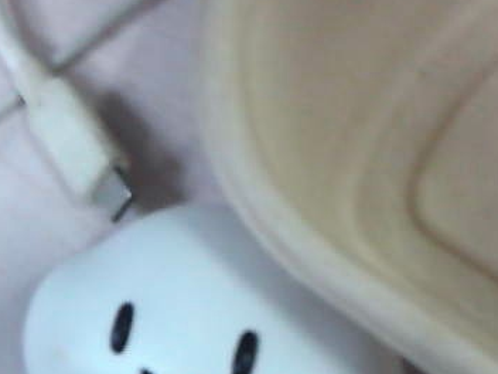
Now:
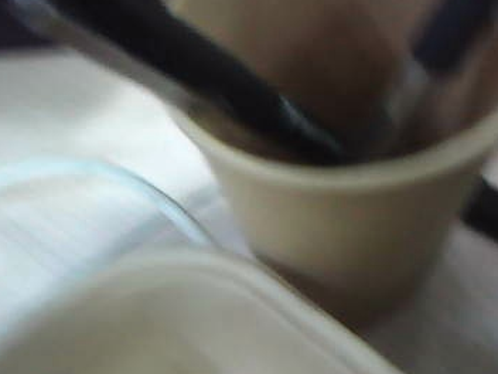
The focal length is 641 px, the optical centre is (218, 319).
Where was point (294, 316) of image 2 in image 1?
out of view
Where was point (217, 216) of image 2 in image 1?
out of view
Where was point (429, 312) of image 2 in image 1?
out of view
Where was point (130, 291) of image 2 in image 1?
out of view
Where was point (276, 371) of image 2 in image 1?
out of view
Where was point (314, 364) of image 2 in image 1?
out of view
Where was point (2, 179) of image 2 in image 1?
out of view
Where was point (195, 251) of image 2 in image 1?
out of view
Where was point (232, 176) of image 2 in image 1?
out of view
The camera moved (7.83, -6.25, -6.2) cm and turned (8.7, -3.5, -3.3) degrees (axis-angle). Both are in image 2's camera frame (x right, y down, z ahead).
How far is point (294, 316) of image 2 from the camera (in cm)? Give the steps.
Match in image 1: out of view, so can't triangulate
Estimated depth ~ 14.4 cm
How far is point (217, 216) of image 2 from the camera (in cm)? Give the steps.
Match in image 1: out of view, so can't triangulate
Estimated depth ~ 21.6 cm
